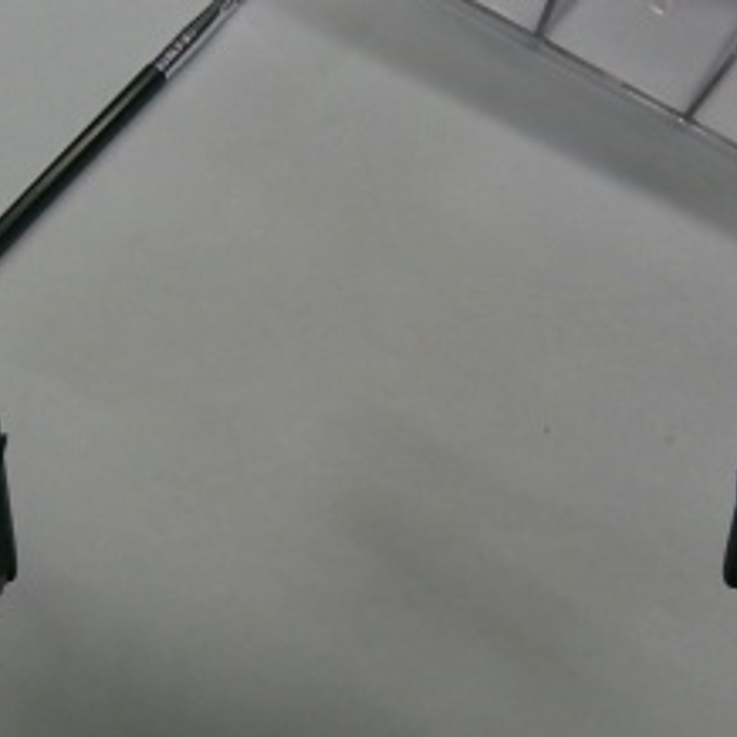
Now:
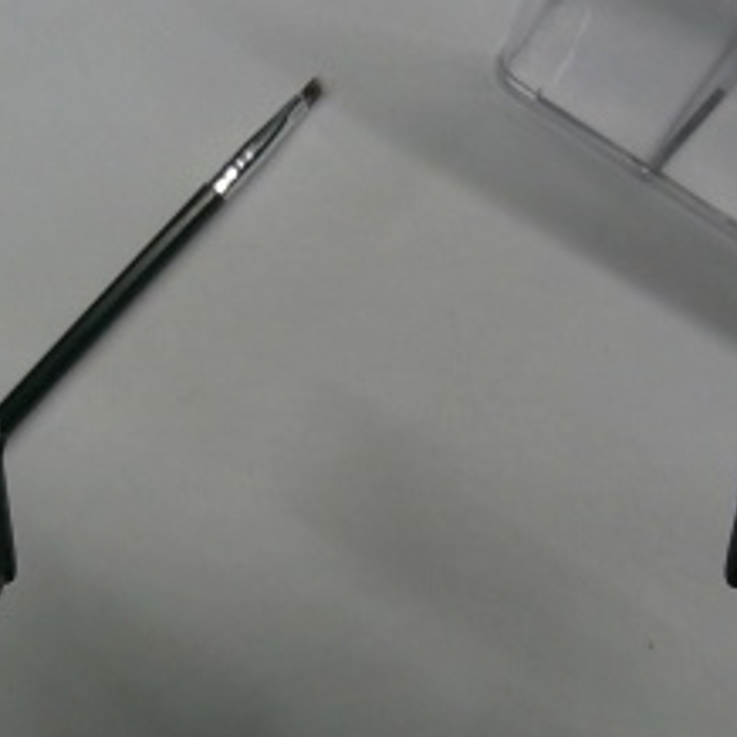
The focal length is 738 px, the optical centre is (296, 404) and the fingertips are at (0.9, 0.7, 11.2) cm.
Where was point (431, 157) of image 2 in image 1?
[347, 37]
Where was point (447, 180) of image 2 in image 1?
[360, 56]
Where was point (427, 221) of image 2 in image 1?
[343, 90]
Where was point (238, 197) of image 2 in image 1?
[176, 78]
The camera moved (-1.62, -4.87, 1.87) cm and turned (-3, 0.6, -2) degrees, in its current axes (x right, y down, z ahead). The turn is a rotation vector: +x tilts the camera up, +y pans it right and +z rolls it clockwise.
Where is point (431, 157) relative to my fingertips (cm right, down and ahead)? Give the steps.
Same point in image 1: (347, 37)
Lens distortion: small
With the camera's turn undone = (347, 37) rotated by (3, -0.6, 2) degrees = (354, -10)
Shift in y = -10 − 157 = -167 px
Pixels from centre = -10 − 404 = -414 px
Depth = (focal length × move down − pixels from centre × move ahead) ÷ shift = (738 × (-4.87) − (-414) × 1.87) ÷ (-167) = (-3594.06 − (-774.18)) ÷ (-167) = -2819.88 ÷ (-167) = 16.9 cm
Right of the camera = (x − centre x) × depth ÷ focal length = (431 − 296) × 16.9 ÷ 738 = 3.1 cm
Down from the camera = (y − centre y) × depth ÷ focal length = (157 − 404) × 16.9 ÷ 738 = -5.7 cm
Offset = (right, down, depth) − fingertips = (3.1, -5.7, 16.9) − (0.9, 0.7, 11.2) = (2.2, -6.4, 5.7) cm
Between the fingers? no
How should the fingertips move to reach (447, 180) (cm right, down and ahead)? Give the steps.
Same point in image 1: (360, 56)
Lens distortion: small
With the camera's turn undone = (360, 56) rotated by (3, -0.6, 2) degrees = (367, 10)
Shift in y = 10 − 180 = -170 px
Pixels from centre = 10 − 404 = -394 px
Depth = (focal length × move down − pixels from centre × move ahead) ÷ shift = (738 × (-4.87) − (-394) × 1.87) ÷ (-170) = (-3594.06 − (-736.78)) ÷ (-170) = -2857.28 ÷ (-170) = 16.8 cm
Right of the camera = (x − centre x) × depth ÷ focal length = (447 − 296) × 16.8 ÷ 738 = 3.4 cm
Down from the camera = (y − centre y) × depth ÷ focal length = (180 − 404) × 16.8 ÷ 738 = -5.1 cm
Offset = (right, down, depth) − fingertips = (3.4, -5.1, 16.8) − (0.9, 0.7, 11.2) = (2.5, -5.8, 5.6) cm
Between the fingers? no
